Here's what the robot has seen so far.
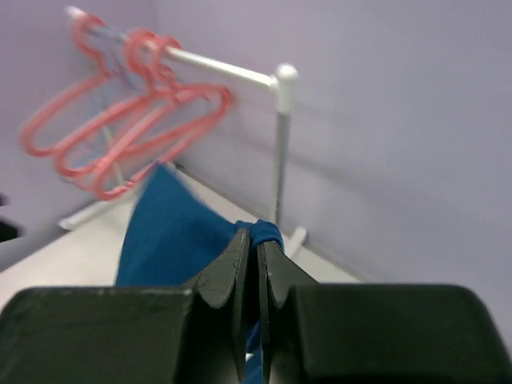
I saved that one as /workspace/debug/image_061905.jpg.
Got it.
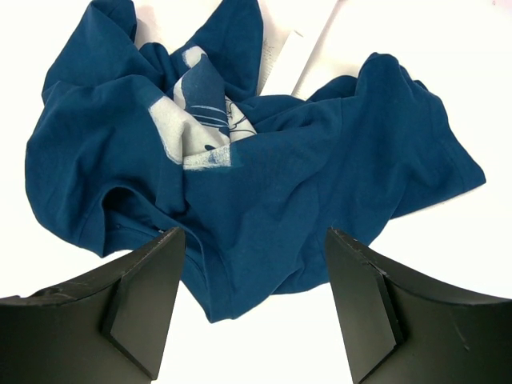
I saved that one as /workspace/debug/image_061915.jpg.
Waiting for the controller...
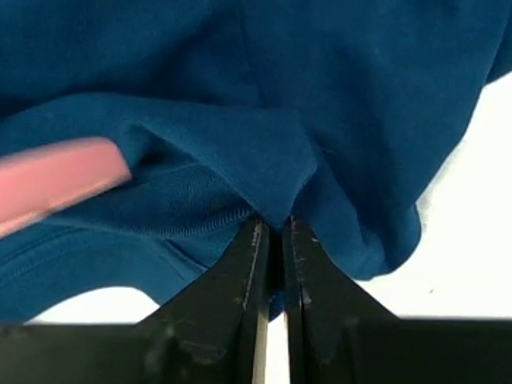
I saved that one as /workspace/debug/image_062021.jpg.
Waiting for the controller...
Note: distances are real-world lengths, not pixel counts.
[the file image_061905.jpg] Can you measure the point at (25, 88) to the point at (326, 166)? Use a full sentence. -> A string stretched from the point at (25, 88) to the point at (326, 166) would measure 0.651 meters.
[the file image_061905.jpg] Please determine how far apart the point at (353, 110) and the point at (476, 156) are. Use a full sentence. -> As the crow flies, the point at (353, 110) to the point at (476, 156) is 0.219 meters.
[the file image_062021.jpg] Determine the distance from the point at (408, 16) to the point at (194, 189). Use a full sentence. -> The segment joining the point at (408, 16) and the point at (194, 189) has a length of 0.095 meters.
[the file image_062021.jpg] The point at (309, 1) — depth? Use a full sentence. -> The photo places the point at (309, 1) at a depth of 0.190 meters.
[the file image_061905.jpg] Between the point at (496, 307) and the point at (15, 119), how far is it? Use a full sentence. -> A straight line from the point at (15, 119) to the point at (496, 307) would be 1.039 meters long.
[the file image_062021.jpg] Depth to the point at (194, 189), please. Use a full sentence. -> In camera coordinates, the point at (194, 189) has a depth of 0.168 meters.
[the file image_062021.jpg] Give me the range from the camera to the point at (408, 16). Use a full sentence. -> The estimated depth of the point at (408, 16) from the camera is 0.192 meters.
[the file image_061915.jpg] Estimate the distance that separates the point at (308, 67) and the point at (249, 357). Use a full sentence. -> The real-world distance between the point at (308, 67) and the point at (249, 357) is approximately 0.311 meters.
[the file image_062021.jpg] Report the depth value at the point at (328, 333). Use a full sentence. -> By my estimate, the point at (328, 333) is 0.074 meters from the camera.
